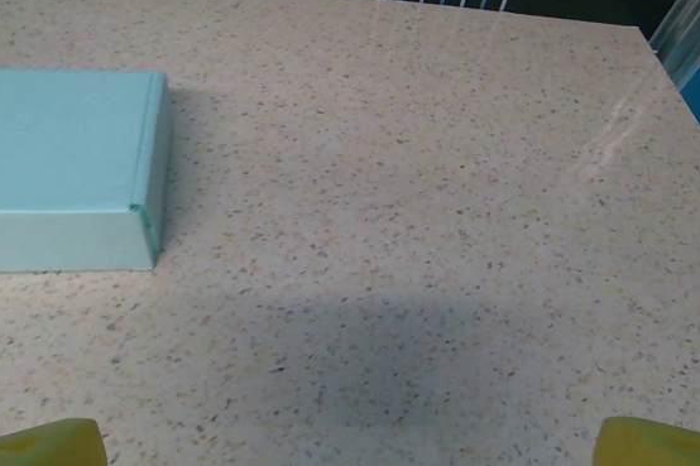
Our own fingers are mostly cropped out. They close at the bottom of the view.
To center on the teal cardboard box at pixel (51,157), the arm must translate left.
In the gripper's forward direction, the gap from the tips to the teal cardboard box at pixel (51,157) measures 16.0 cm.
